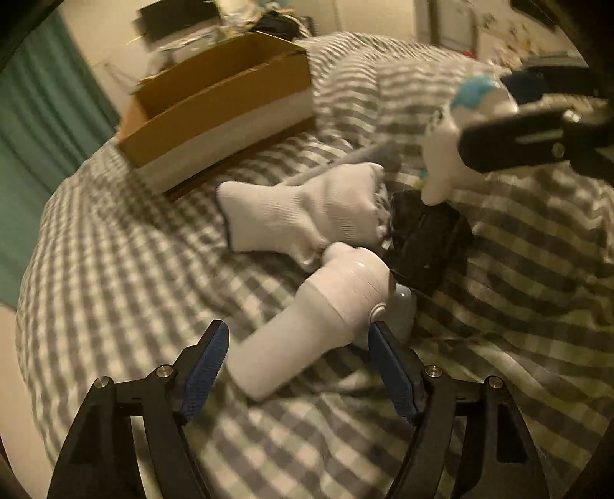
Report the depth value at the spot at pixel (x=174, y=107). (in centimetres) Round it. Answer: 16 cm
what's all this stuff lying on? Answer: A bed with a checkered cover
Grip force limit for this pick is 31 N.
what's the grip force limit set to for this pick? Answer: The grip force limit is 31 N.
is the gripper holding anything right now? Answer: The jaws are open around a white cylindrical object, but it doesn't look clamped yet.
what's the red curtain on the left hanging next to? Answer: The curtain is teal, not red; it's beside the bed
